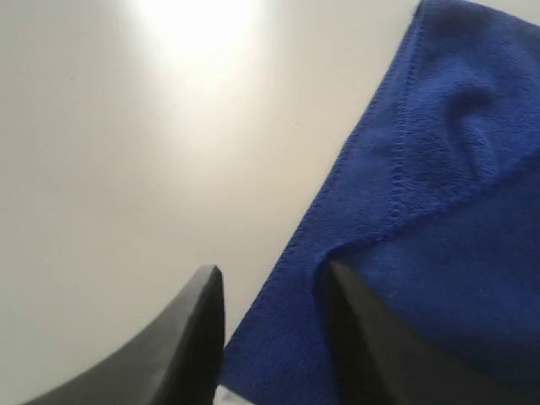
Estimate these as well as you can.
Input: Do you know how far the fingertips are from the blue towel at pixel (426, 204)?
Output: 113 mm
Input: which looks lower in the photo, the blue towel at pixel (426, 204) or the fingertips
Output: the fingertips
